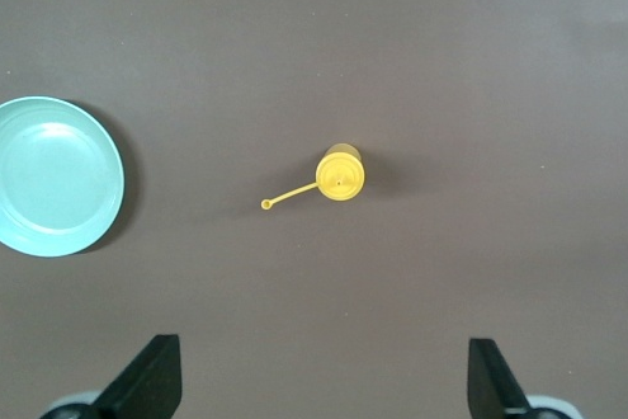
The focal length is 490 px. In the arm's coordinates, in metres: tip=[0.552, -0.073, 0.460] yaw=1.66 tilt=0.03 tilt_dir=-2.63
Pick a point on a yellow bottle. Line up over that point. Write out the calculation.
Yellow bottle: at (339, 177)
Where the gripper would land: (353, 183)
Error right in the image ≈ -0.011 m
Error up in the image ≈ 0.025 m
Image right, in the arm's axes = (cos(yaw), sin(yaw)) = (cos(1.66), sin(1.66)) = (-0.089, 0.996)
Image up, in the arm's axes = (-sin(yaw), cos(yaw)) = (-0.996, -0.089)
Move = error right × image right + error up × image up = -0.011 × (-0.089, 0.996) + 0.025 × (-0.996, -0.089) = (-0.024, -0.013) m
New position = tip + move = (0.552, -0.073) + (-0.024, -0.013) = (0.528, -0.086) m
Distance to move = √((-0.024)² + (-0.013)²) = 0.027 m
Lined up already (within 0.02 m)? 0.027 ≥ 0.02, so no
